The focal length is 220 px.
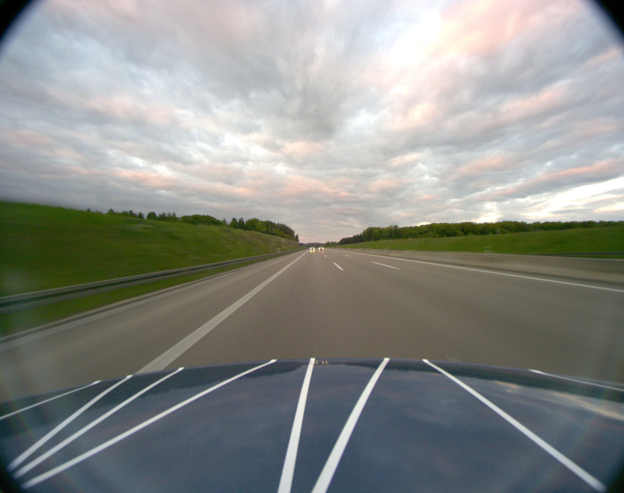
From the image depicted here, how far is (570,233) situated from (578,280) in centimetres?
3323

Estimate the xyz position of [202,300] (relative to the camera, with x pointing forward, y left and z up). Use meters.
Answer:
(7.21, 3.65, -1.69)

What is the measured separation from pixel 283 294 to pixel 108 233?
40.8ft

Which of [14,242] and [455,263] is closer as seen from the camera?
[14,242]

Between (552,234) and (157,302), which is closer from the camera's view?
(157,302)

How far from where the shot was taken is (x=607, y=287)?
24.4 feet

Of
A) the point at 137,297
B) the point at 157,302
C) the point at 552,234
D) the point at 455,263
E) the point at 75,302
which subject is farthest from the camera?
the point at 552,234

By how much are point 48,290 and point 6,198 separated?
7.38 meters

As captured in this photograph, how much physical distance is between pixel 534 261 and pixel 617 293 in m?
3.74

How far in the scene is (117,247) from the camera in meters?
12.0

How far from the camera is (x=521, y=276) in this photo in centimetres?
1013

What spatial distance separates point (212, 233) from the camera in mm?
29109

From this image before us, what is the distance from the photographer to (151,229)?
17383 mm

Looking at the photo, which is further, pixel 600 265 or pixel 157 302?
pixel 600 265

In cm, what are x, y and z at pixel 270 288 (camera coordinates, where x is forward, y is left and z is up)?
(875, 171, -160)

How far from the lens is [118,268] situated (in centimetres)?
1057

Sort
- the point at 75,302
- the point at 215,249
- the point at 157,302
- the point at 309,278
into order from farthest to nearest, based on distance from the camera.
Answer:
the point at 215,249, the point at 309,278, the point at 157,302, the point at 75,302

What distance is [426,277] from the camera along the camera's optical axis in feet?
34.5

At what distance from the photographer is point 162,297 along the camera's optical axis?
305 inches

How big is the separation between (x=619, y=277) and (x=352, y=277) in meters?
9.06

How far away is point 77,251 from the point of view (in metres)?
9.81

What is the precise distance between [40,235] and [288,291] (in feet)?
36.2

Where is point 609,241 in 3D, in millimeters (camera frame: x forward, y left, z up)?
(24915, -33639, 867)
